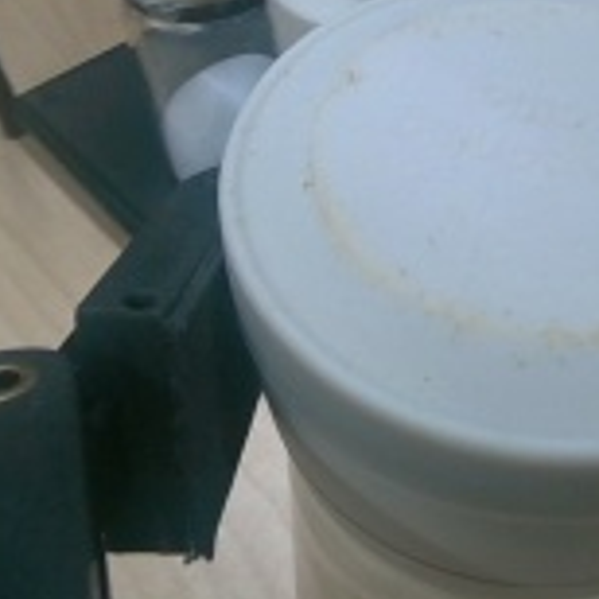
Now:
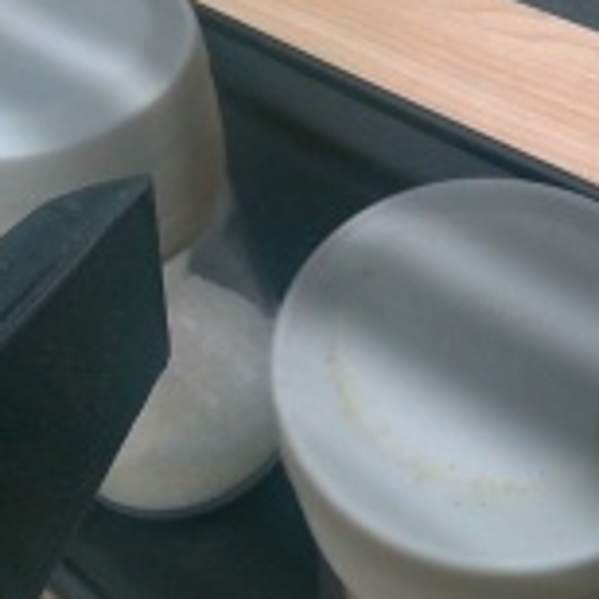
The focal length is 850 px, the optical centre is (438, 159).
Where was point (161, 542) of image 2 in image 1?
hidden
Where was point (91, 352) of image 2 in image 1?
on the gripper
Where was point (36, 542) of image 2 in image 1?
on the gripper
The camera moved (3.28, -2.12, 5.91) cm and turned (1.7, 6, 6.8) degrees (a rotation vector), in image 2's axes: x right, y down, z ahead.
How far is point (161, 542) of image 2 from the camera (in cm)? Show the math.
In image 1: hidden, so can't triangulate
Depth by eye ≈ 23.9 cm
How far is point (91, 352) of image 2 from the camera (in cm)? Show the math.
In image 1: it moves with the camera, so can't triangulate
Depth by eye ≈ 7.8 cm
